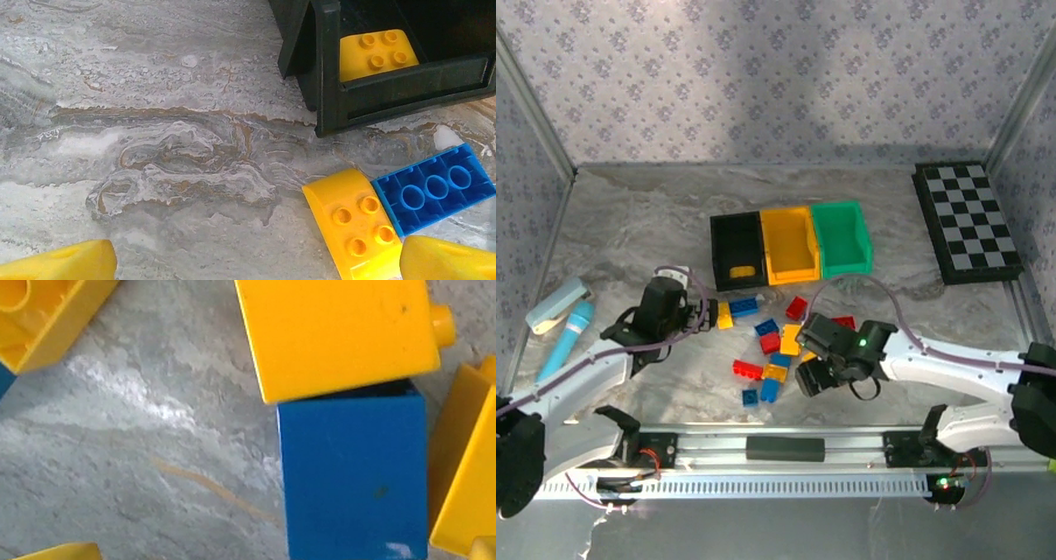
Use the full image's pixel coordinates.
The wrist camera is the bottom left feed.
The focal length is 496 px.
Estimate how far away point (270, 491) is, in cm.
14.5
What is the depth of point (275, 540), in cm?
14.8
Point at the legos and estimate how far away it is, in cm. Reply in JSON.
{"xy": [341, 309], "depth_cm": 10.1}
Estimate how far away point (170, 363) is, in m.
0.142
